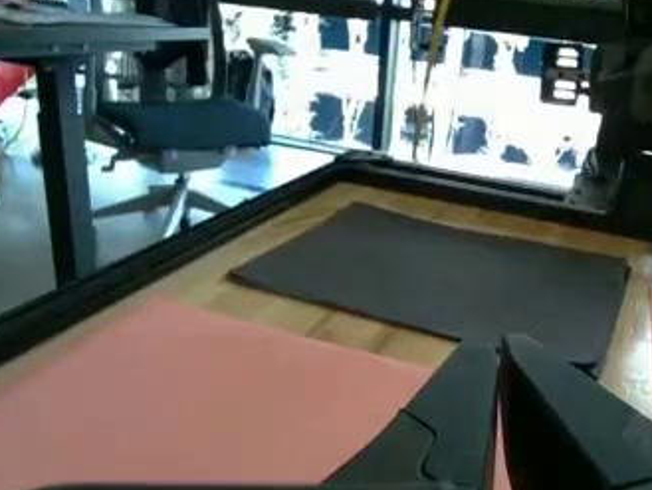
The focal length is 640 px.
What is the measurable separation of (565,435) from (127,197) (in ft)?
8.768

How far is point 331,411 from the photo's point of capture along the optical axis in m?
0.388

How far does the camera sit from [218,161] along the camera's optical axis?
2.576m

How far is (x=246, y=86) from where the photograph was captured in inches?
108.57

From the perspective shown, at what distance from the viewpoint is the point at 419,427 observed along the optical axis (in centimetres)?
7.0

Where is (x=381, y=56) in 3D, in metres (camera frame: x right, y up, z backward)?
(0.278, 0.920, -3.149)

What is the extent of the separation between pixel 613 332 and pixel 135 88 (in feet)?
7.925

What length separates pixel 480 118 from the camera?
3.159 meters

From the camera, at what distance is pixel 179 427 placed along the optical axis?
1.227 feet

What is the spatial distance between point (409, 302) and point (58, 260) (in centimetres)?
120.3

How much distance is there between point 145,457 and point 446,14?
2.929ft

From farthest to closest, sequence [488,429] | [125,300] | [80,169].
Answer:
1. [80,169]
2. [125,300]
3. [488,429]

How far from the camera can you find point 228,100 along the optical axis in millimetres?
2554

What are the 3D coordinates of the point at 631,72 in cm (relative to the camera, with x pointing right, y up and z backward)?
(27.4, 15.6, -54.2)

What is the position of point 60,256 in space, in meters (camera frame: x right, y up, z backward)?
(-0.570, -0.027, -1.518)

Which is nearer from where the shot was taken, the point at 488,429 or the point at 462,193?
the point at 488,429

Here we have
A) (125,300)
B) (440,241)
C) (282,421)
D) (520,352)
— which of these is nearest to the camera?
(520,352)

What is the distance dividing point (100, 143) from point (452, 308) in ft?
7.287

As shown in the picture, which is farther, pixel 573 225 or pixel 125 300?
pixel 573 225

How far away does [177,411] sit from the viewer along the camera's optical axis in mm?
387

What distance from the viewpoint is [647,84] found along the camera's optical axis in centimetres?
54.0

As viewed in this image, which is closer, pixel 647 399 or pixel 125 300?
pixel 647 399

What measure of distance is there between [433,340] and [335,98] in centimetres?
301.4
